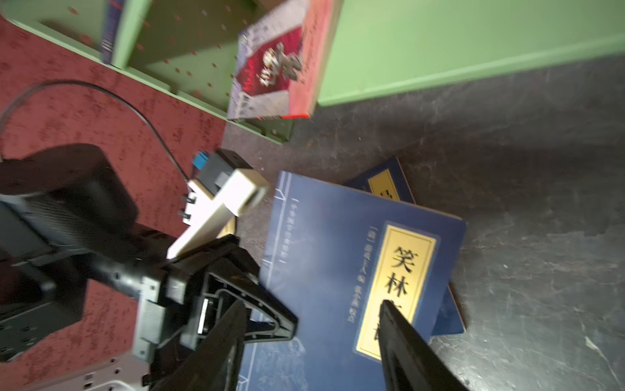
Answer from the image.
For the close book near (x=285, y=44) to get to the label, it must be dragged across the image to the right.
For the blue book near (x=356, y=249) to end up where the close book near (x=285, y=44) is, the camera-frame move is 0.063 metres left, 0.205 metres up and 0.107 metres forward.
Vertical direction in the photo, the label to the close book near (x=285, y=44): up.
